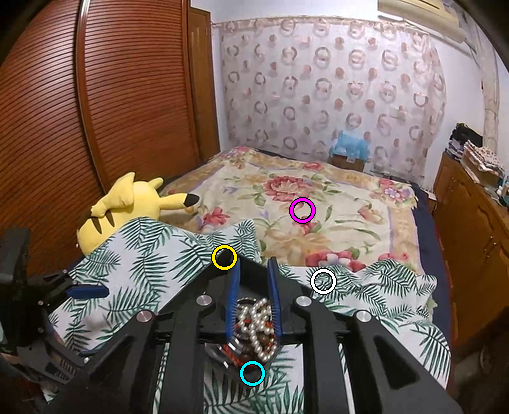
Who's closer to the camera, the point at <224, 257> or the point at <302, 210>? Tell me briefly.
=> Pretty sure it's the point at <224, 257>.
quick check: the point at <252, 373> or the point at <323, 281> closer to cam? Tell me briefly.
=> That would be the point at <252, 373>.
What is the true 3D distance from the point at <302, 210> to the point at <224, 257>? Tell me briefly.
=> It's about 68.5 centimeters.
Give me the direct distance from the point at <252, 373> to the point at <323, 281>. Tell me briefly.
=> They're about 43.2 centimeters apart.
